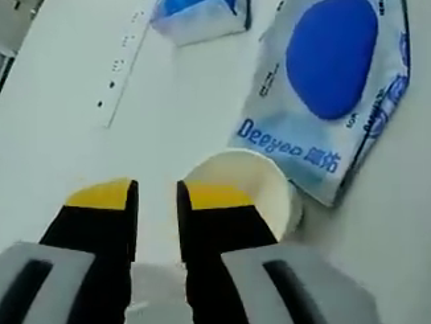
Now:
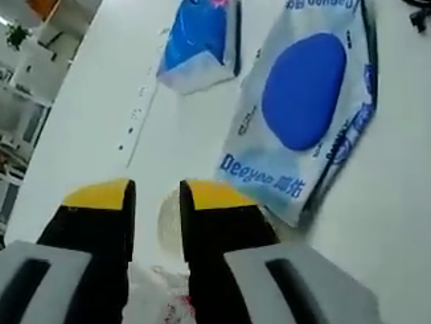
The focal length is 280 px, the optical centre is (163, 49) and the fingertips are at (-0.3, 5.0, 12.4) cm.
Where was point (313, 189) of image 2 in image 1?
[350, 164]
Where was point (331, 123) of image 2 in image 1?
[363, 92]
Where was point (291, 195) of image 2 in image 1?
[326, 169]
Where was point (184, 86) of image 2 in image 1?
[182, 36]
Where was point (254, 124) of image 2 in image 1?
[277, 86]
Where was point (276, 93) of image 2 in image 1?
[302, 52]
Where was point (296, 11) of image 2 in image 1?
out of view
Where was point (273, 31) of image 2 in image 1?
out of view
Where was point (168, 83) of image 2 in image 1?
[163, 32]
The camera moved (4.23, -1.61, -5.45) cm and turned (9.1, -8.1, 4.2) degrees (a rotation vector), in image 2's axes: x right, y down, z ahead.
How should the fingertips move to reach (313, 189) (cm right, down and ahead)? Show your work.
Match in image 1: (350, 164)
Lens distortion: too large to triangulate
Estimated depth ≈ 17.7 cm
Right of the camera ≈ 11.7 cm
Down from the camera ≈ 11.0 cm
From the fingertips = (right, down, depth) − fingertips = (11.7, 11.0, 17.7) − (-0.3, 5.0, 12.4) = (12.0, 6.0, 5.3) cm
Would closing now pinch that exact spot? no
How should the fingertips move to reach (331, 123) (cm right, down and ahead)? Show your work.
Match in image 1: (363, 92)
Lens distortion: too large to triangulate
Estimated depth ≈ 20.1 cm
Right of the camera ≈ 14.2 cm
Down from the camera ≈ 6.3 cm
From the fingertips = (right, down, depth) − fingertips = (14.2, 6.3, 20.1) − (-0.3, 5.0, 12.4) = (14.5, 1.3, 7.7) cm
Would closing now pinch that exact spot? no
